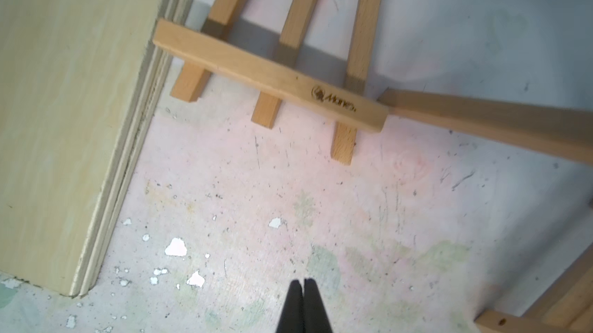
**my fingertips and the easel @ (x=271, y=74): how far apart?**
about 14.5cm

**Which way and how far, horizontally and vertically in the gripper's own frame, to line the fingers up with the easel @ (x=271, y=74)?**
left 2.1cm, up 5.7cm

